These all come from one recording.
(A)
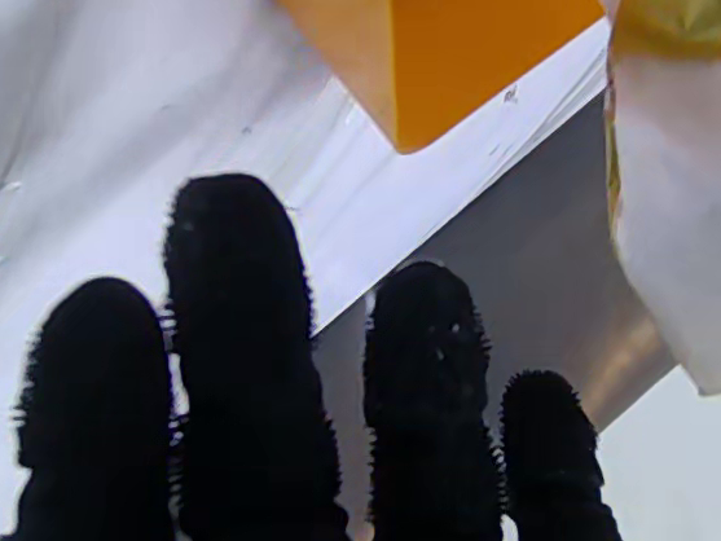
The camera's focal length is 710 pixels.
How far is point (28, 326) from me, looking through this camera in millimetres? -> approximately 269 millimetres
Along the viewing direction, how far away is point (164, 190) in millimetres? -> approximately 259 millimetres
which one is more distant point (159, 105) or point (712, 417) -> point (712, 417)
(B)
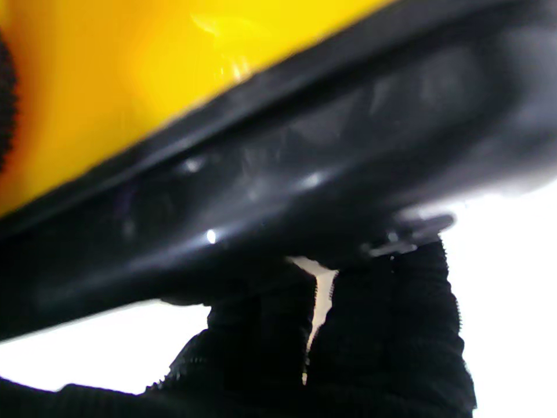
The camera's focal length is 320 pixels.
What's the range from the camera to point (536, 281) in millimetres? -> approximately 205 millimetres
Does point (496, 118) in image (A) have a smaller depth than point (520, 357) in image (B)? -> no
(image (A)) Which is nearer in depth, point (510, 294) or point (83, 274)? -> point (83, 274)
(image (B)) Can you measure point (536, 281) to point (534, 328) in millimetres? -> approximately 28 millimetres
